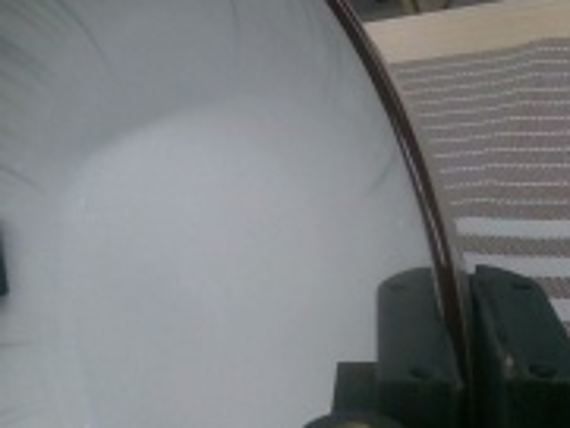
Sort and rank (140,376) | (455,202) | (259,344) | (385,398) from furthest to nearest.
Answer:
(455,202) → (140,376) → (259,344) → (385,398)

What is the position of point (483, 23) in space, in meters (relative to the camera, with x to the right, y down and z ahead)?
(0.136, -0.130, 0.463)

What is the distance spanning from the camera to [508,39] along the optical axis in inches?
17.13

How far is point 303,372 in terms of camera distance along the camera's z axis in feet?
0.497

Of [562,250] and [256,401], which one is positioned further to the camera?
[562,250]

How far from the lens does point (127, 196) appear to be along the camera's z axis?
18.7 cm

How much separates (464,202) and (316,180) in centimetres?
21.6

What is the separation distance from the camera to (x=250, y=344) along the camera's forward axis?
16.5 centimetres

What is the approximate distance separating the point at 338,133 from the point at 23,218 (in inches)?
4.21

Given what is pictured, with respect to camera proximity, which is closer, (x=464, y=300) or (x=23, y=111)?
(x=464, y=300)

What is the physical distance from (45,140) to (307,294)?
87mm

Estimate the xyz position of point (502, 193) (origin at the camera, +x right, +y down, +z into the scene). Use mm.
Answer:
(109, -11, 333)

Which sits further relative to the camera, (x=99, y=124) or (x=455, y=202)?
(x=455, y=202)

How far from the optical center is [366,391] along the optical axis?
81 millimetres

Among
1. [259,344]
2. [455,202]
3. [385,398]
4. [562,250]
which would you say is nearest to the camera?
[385,398]

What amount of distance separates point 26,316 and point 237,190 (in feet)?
0.258

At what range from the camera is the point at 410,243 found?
11.9 centimetres

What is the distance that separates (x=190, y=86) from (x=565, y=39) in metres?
0.317

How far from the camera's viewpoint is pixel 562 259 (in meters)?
0.285

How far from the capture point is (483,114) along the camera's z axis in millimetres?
388

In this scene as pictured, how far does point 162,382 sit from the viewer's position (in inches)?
7.15

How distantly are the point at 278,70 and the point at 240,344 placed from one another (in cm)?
6.6

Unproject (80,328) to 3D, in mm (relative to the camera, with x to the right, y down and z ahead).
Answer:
(-55, 32, 197)
